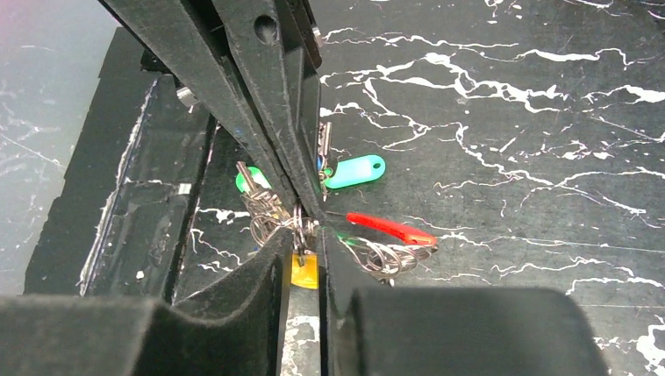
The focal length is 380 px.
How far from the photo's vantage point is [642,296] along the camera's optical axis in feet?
0.811

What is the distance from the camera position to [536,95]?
12.17 inches

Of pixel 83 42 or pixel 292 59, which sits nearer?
pixel 292 59

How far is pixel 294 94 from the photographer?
160mm

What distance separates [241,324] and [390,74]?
0.304m

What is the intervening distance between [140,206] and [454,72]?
0.284 m

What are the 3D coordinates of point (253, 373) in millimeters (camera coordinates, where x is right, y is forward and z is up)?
(-14, 64, -32)

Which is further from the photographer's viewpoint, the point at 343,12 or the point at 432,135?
the point at 343,12

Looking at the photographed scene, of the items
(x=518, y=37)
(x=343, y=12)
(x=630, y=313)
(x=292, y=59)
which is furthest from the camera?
(x=343, y=12)

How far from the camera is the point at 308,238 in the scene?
17.0 centimetres

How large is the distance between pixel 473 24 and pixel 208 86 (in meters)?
0.286

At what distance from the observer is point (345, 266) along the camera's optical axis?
9.9 centimetres

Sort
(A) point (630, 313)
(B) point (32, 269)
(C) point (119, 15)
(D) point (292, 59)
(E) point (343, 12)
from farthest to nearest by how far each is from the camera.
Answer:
(E) point (343, 12), (B) point (32, 269), (A) point (630, 313), (D) point (292, 59), (C) point (119, 15)

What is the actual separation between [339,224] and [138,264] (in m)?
0.158

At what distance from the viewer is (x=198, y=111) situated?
0.336 meters

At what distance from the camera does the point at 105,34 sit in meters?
0.380

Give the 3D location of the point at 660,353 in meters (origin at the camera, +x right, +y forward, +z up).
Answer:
(0.200, 0.235, -0.101)

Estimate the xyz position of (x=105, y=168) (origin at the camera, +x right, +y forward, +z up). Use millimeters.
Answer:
(-194, 318, 16)

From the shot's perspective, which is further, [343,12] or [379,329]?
[343,12]

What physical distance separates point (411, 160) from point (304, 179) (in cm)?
15.9

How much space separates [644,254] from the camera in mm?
257

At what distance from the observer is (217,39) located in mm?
141

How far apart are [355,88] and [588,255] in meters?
0.213
